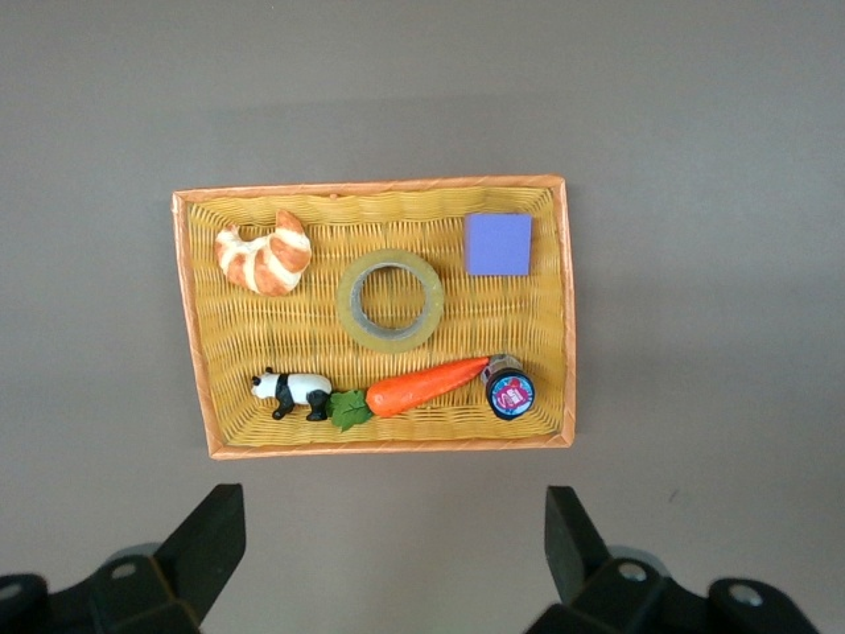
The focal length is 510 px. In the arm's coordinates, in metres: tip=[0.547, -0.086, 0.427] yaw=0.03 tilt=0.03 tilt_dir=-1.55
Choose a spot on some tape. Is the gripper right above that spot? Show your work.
Tape: at (376, 337)
Where the gripper would land: (417, 338)
Offset right in the picture ≈ -0.043 m
Offset up in the picture ≈ 0.002 m
Picture right, in the arm's axes = (cos(yaw), sin(yaw)) = (cos(0.03), sin(0.03)) = (1.000, 0.030)
Picture up, in the arm's axes = (-sin(yaw), cos(yaw)) = (-0.030, 1.000)
Move = offset right × picture right + offset up × picture up = -0.043 × (1.000, 0.030) + 0.002 × (-0.030, 1.000) = (-0.043, 0.001) m
Target = tip + move = (0.547, -0.086) + (-0.043, 0.001) = (0.504, -0.085) m
Distance to move = √((-0.043)² + 0.001²) = 0.043 m
Lined up (within 0.02 m)? 0.043 ≥ 0.02, so no
